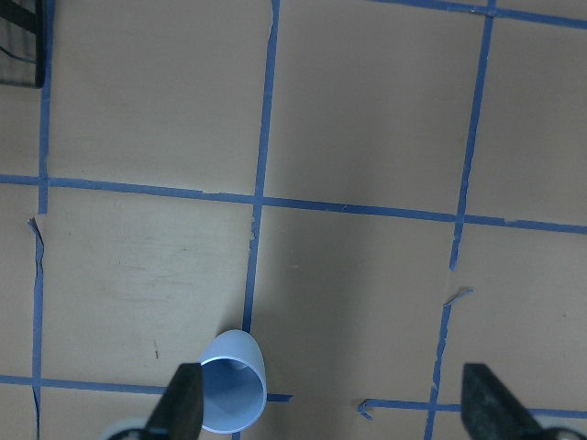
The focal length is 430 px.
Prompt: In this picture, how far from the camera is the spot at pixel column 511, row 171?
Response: Roughly 506 millimeters

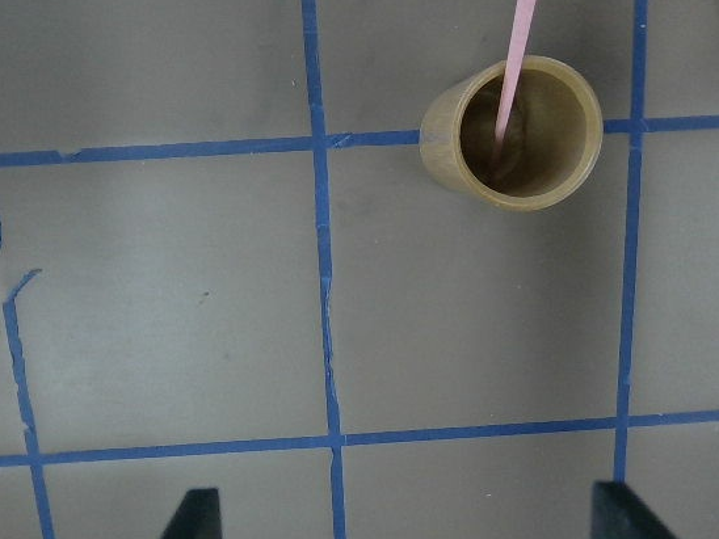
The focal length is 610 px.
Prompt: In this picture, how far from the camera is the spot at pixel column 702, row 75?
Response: Roughly 452 millimeters

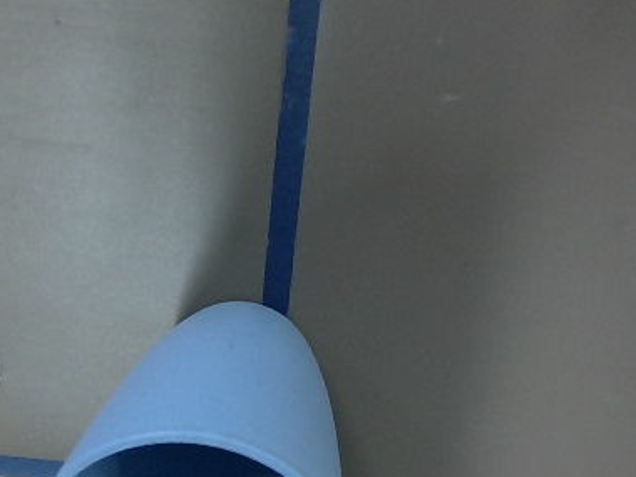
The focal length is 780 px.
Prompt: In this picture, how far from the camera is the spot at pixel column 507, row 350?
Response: Roughly 289 millimeters

